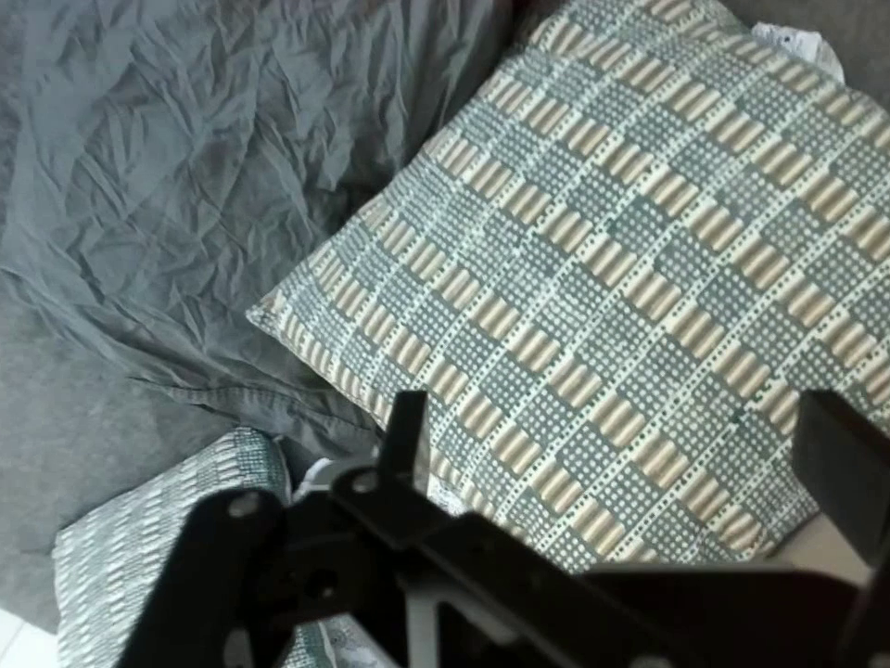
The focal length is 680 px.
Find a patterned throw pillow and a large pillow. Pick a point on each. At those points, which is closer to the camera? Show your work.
Patterned throw pillow: pixel (672, 242), depth ≈ 47.0 cm
Large pillow: pixel (227, 117), depth ≈ 57.5 cm
Comparison: 47.0 < 57.5
Closer to the camera: patterned throw pillow
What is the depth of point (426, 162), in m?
0.570
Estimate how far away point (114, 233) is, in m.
0.647
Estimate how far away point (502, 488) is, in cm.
50.1
